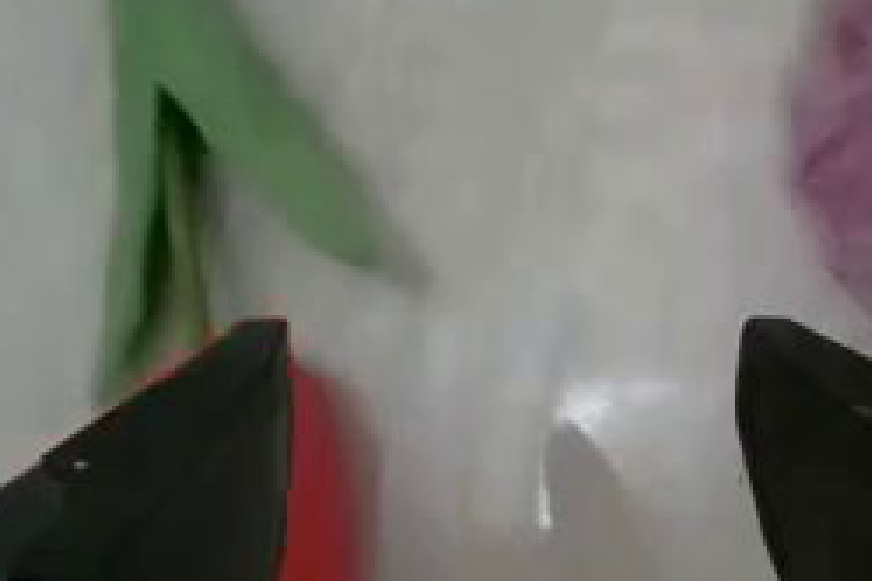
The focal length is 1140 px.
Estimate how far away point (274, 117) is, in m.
0.20
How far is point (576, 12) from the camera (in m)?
0.19
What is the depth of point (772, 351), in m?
0.10
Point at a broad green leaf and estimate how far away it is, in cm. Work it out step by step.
Pixel: (176, 15)
Endpoints: (180, 102), (257, 49)
Size in the image = √((257 − 180)² + (102 − 49)²) = 93 px
Real size ≈ 1.7 cm
Depth = focal length × real size / size in the image = 1140 × 1.7 / 93 = 20.8 cm
